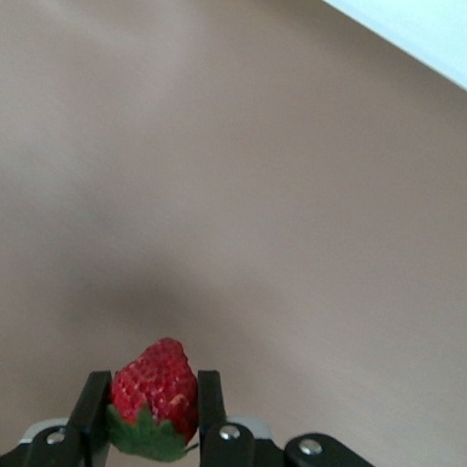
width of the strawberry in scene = 26 millimetres
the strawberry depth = 139 millimetres
